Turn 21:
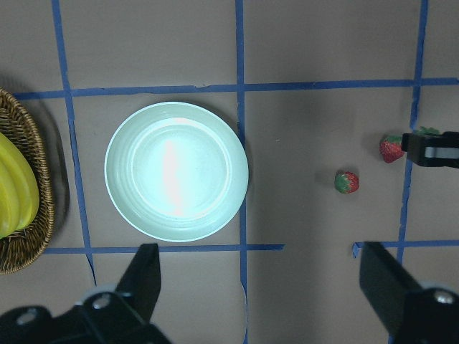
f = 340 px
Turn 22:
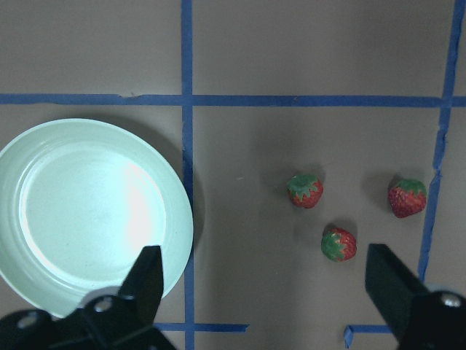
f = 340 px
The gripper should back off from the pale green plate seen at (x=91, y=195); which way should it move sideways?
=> Right
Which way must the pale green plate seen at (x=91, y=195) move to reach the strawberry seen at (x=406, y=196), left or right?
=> Right
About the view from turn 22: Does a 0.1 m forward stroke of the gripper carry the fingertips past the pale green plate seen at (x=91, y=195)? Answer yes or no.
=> No
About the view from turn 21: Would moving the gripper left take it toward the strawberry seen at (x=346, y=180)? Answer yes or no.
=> No
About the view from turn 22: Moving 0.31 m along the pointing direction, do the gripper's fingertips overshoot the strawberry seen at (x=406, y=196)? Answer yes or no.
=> Yes
